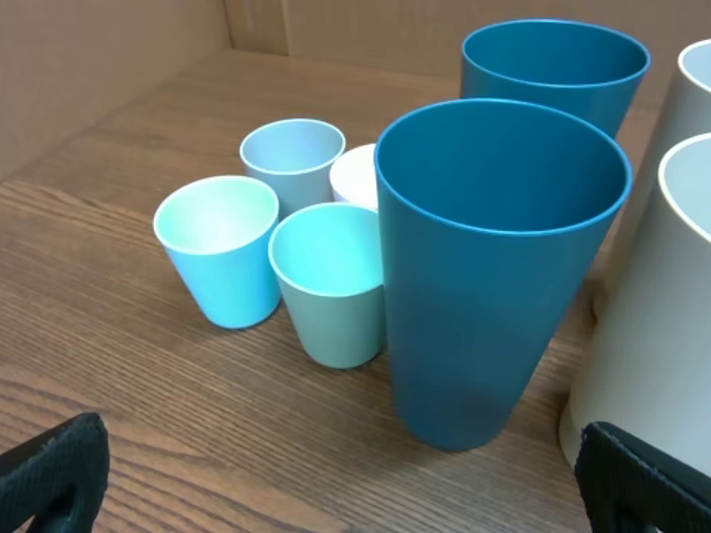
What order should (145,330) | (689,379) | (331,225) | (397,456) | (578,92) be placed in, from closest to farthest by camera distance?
1. (689,379)
2. (578,92)
3. (397,456)
4. (331,225)
5. (145,330)

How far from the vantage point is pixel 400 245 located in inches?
6.99

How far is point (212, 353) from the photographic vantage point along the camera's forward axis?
321mm

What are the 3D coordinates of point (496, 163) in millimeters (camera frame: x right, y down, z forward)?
(65, -47, 222)

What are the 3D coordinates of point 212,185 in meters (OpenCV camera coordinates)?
(-0.096, -0.054, 0.320)

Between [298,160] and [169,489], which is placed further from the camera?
[298,160]

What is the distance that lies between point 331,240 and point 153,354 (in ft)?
0.470

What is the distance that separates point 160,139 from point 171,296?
9.97 inches

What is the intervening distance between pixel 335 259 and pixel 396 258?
0.135 meters

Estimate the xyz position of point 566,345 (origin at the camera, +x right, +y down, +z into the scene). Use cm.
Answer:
(13.8, 5.2, 31.6)

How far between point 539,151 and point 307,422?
0.193 m

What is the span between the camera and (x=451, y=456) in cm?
26.5

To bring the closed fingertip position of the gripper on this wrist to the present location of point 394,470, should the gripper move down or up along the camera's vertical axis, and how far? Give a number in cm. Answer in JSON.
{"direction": "down", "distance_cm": 7.7}

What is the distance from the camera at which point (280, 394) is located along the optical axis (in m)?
0.297

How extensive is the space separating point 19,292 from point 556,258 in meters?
0.390

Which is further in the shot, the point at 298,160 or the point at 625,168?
the point at 298,160

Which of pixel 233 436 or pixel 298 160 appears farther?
pixel 298 160

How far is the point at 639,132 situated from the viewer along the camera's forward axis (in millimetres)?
503

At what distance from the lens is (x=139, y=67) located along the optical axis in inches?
23.84

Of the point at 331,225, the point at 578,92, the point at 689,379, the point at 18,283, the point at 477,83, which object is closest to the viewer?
the point at 689,379

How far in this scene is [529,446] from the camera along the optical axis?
268mm

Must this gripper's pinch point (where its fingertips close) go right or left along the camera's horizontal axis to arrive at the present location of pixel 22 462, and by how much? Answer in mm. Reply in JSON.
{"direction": "left", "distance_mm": 47}

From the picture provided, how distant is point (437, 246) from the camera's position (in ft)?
0.530

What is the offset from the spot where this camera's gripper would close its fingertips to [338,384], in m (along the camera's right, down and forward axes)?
(-0.008, 0.040, 0.206)

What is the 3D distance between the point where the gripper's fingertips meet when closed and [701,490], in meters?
0.058

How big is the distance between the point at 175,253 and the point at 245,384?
9.2cm

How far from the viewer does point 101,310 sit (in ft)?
1.155
